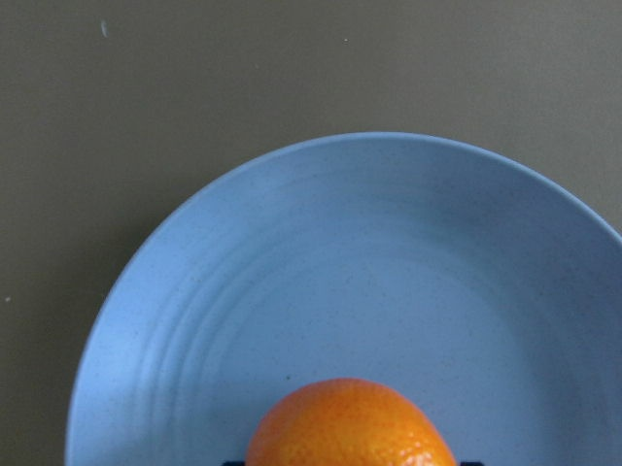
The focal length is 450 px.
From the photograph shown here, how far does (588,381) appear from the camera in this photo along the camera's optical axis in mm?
174

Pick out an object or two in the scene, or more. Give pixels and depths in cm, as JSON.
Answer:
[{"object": "ringed plate", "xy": [341, 251], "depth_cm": 19.4}, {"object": "orange", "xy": [350, 427], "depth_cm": 13.1}]

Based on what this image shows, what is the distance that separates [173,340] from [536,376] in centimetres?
14.8

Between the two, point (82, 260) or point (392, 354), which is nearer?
point (392, 354)

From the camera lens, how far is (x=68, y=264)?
0.210 metres

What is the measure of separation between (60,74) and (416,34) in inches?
7.16

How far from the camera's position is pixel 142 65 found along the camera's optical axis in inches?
9.01

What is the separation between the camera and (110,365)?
173mm

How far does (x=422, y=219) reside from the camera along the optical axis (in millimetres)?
190

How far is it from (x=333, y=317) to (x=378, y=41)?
136 mm

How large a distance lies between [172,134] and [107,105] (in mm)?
39

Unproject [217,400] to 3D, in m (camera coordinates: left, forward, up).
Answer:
(0.039, 0.186, -0.070)

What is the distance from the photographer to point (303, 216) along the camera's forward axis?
0.630ft

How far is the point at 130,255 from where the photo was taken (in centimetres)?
20.9

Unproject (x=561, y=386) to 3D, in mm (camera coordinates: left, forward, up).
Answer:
(-98, 177, -61)

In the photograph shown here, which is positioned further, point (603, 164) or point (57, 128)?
point (57, 128)

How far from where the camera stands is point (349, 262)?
19.4 cm

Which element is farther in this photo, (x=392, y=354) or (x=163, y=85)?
(x=163, y=85)
